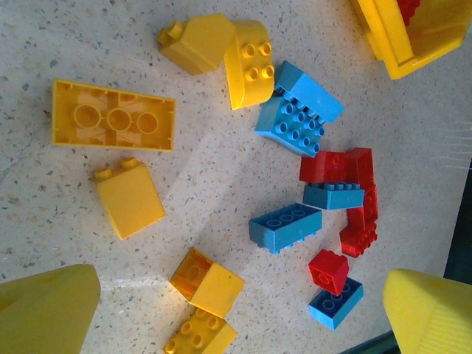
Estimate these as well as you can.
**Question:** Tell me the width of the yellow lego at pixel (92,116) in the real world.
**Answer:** 1.2 inches.

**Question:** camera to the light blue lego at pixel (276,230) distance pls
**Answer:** 9.2 inches.

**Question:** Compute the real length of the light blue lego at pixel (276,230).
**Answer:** 2.7 inches.

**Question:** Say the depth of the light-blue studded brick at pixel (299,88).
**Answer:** 8.9 inches.

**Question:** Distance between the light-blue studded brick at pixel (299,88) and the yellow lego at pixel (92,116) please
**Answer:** 5.9 inches.

